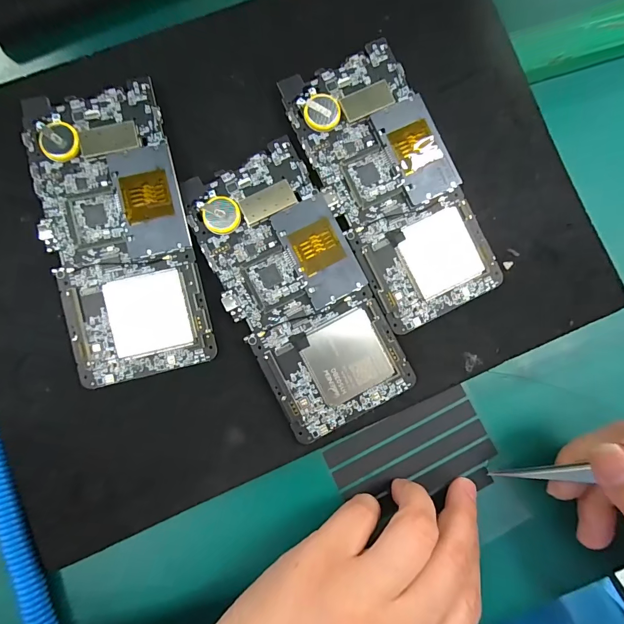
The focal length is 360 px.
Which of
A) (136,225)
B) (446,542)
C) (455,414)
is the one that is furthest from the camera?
(455,414)

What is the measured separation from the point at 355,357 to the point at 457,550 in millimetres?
99

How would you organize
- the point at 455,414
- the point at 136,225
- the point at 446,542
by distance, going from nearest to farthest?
the point at 446,542, the point at 136,225, the point at 455,414

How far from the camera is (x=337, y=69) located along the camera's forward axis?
0.20m

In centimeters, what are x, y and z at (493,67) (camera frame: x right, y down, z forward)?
(10.7, -14.5, 21.5)

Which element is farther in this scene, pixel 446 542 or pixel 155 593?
pixel 155 593

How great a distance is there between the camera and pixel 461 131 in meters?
0.21

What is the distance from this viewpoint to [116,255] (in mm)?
193

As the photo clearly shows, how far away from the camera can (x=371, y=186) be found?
8.07 inches

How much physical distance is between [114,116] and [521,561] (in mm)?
329

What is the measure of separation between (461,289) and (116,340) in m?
0.19

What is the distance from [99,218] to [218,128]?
0.08 m

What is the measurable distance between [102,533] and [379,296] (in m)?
0.19

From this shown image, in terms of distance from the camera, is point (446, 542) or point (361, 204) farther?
point (361, 204)

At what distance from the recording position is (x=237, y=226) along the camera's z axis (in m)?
0.20

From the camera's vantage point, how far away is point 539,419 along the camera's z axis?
220 millimetres

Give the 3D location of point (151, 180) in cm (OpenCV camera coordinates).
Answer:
(-8.4, -6.9, 19.0)

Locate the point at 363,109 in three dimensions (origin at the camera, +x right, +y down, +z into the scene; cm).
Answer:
(2.8, -11.3, 20.2)

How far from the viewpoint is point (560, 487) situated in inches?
7.38

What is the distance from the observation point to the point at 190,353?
0.20 m

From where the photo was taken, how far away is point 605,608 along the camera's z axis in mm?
250

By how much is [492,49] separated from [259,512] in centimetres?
30.5
